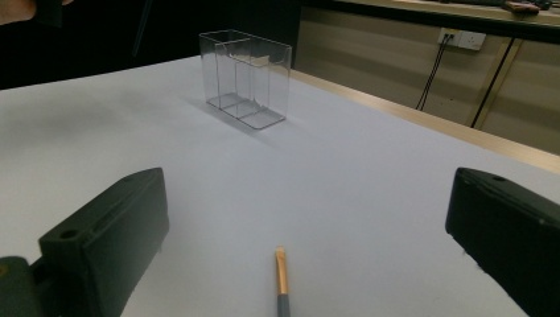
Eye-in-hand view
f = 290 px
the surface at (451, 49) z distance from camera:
127.5cm
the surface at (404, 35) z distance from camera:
136.1cm
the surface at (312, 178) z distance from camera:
29.8cm
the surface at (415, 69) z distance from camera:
139.4cm
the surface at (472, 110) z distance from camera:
133.6cm
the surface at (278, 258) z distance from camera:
20.7cm
